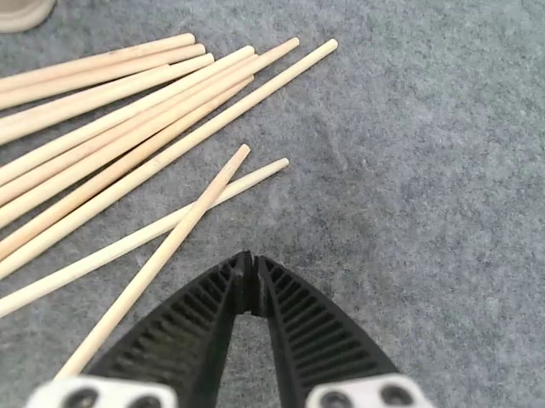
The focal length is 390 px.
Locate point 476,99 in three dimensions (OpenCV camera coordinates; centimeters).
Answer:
(12.0, -5.9, 22.5)

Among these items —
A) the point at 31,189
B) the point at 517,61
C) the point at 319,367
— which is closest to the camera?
the point at 319,367

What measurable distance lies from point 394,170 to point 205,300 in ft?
0.419

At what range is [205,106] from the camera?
0.171 m

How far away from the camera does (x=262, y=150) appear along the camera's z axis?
0.580 feet

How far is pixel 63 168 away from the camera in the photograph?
0.145 meters

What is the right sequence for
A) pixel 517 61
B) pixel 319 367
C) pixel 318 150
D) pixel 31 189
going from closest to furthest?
pixel 319 367, pixel 31 189, pixel 318 150, pixel 517 61

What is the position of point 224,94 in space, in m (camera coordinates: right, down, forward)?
(-0.020, -0.048, 0.177)

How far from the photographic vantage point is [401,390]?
0.075m

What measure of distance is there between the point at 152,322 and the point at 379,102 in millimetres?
162

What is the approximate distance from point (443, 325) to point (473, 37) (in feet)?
0.573

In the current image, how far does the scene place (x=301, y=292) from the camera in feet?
0.365

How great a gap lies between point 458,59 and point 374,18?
0.057 m

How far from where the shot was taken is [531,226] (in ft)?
0.693

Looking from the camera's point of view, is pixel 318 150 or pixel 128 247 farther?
pixel 318 150

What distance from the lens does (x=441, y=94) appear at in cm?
21.8

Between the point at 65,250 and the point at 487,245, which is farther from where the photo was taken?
the point at 487,245

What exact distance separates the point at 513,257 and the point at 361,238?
8.8 centimetres

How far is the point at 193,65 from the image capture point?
174mm

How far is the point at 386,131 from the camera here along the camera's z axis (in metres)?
0.201

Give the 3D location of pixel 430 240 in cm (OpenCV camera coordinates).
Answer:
(7.9, 1.9, 19.0)

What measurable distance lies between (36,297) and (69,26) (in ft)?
0.369
